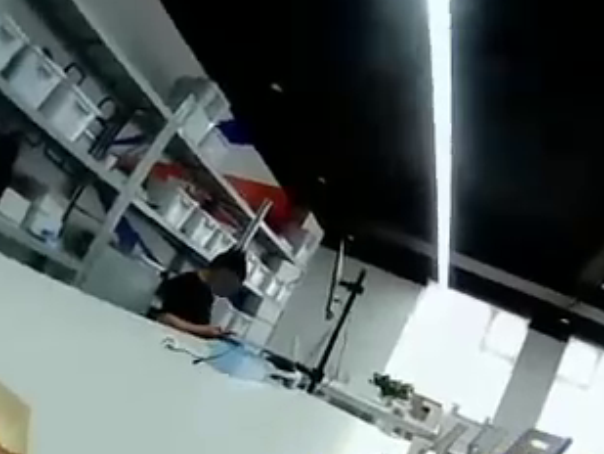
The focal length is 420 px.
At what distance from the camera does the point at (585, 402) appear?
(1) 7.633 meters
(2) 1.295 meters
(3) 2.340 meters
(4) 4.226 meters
4

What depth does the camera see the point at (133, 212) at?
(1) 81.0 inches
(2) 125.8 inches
2

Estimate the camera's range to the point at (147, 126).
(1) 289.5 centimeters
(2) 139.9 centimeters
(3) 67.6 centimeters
1

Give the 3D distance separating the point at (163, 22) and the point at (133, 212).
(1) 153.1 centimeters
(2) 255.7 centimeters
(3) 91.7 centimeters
1

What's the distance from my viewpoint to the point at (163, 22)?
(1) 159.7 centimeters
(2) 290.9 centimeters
2

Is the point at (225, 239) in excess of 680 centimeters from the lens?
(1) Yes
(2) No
2

